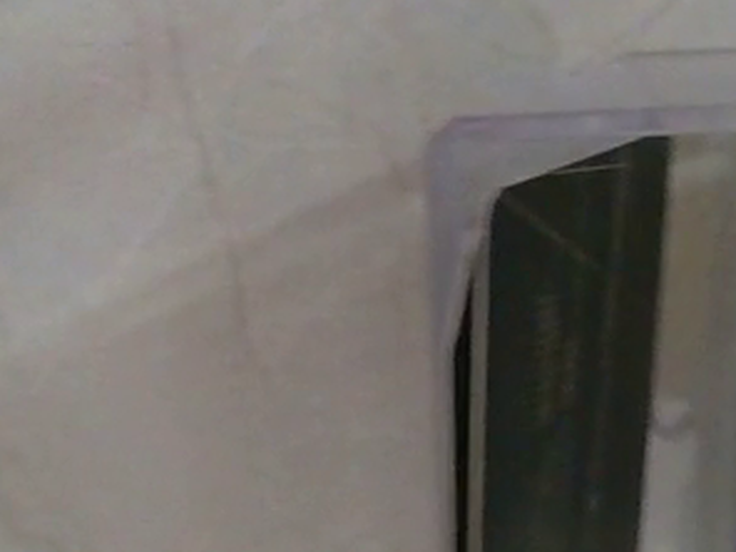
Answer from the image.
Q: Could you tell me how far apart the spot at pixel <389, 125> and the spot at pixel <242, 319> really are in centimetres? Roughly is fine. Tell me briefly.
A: Looks like 4 cm.
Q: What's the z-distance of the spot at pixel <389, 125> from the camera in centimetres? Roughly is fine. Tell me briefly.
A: Somewhere near 15 cm.
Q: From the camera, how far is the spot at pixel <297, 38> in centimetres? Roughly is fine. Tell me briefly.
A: 15 cm from the camera.
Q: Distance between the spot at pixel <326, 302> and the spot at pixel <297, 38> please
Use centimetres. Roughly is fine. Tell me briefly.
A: About 4 cm.
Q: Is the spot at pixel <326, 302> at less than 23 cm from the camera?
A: Yes
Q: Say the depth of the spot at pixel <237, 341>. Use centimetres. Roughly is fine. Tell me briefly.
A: Approximately 17 cm.
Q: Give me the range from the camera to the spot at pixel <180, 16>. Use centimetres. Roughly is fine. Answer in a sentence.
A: That's 15 cm.
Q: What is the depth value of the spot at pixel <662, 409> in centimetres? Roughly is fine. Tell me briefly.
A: 16 cm, roughly.
